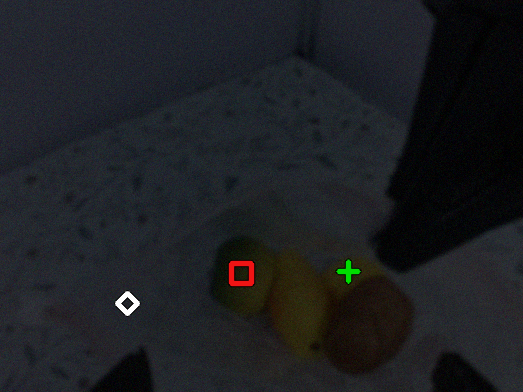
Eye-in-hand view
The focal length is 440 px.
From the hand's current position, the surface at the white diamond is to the left.
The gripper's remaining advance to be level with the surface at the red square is ten inches.
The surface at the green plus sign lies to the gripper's right.
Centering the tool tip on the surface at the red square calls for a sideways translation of two inches to the left.
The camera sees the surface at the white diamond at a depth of sixteen inches.
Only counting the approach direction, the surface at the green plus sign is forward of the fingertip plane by ten inches.
